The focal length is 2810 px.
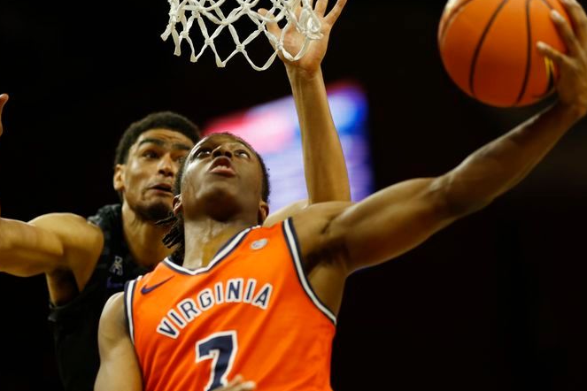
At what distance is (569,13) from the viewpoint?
614 centimetres

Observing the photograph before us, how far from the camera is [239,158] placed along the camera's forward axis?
7.29 m

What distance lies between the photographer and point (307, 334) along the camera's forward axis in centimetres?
651

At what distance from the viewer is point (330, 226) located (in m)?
6.68

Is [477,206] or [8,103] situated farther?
[8,103]

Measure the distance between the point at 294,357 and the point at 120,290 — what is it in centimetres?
215

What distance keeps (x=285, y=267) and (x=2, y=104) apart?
1.36 meters

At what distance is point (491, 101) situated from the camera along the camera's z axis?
637 centimetres

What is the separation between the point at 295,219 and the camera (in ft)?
22.3

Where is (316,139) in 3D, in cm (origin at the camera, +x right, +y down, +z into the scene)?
(6, -16, 791)

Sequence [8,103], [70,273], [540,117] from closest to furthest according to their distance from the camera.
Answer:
[540,117] < [70,273] < [8,103]

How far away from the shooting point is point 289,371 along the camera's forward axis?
6405 mm

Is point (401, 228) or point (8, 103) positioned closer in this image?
point (401, 228)

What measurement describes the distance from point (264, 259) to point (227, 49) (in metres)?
14.5

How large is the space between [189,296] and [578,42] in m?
1.23

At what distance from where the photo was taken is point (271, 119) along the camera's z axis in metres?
22.0

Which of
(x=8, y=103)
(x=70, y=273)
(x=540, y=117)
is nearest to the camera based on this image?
(x=540, y=117)

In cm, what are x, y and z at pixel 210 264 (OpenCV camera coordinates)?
(-20, 17, 687)

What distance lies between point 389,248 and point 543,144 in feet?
1.75

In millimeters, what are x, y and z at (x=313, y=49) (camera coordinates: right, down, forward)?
(59, -426, 8185)

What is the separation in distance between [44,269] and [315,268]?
1919 mm

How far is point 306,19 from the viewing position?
27.1ft
